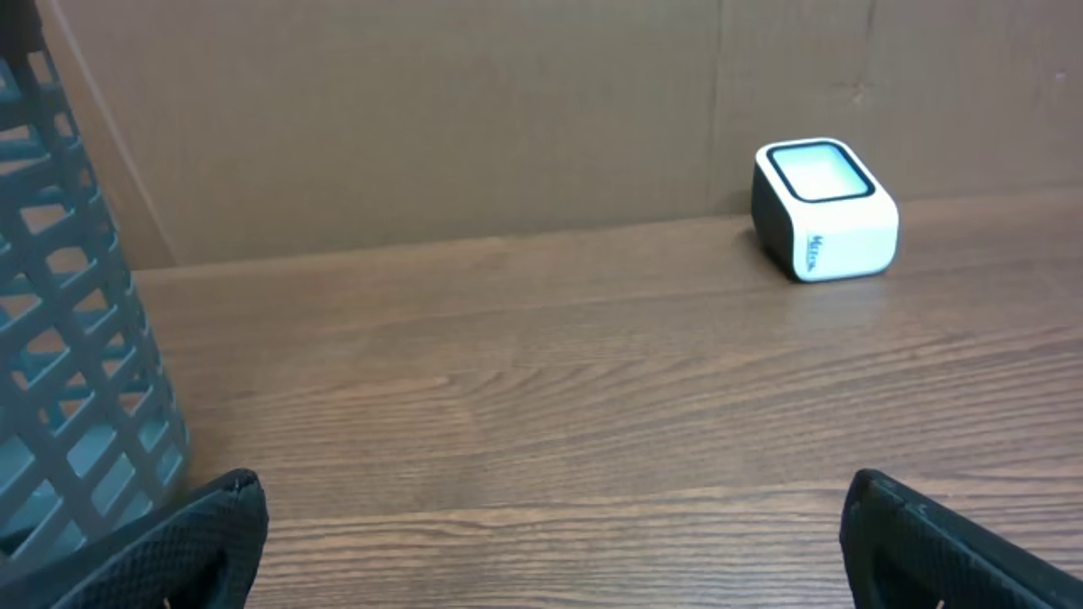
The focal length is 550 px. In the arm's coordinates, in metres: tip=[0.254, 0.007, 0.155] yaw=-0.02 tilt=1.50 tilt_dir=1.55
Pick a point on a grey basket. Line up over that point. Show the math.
Grey basket: at (92, 423)
Going straight down, the gripper lands: below the picture
Offset right in the picture ≈ -0.196 m
Offset up in the picture ≈ 0.108 m
Picture right, in the arm's axes = (cos(yaw), sin(yaw)) = (cos(-0.02), sin(-0.02)) = (1.000, -0.020)
Picture up, in the arm's axes = (-sin(yaw), cos(yaw)) = (0.020, 1.000)
Move = offset right × picture right + offset up × picture up = -0.196 × (1.000, -0.020) + 0.108 × (0.020, 1.000) = (-0.194, 0.112) m
Target = tip + move = (0.254, 0.007) + (-0.194, 0.112) = (0.060, 0.119) m
Distance to move = √((-0.194)² + 0.112²) = 0.224 m
Lined up before moving (within 0.02 m)? 0.224 ≥ 0.02, so no
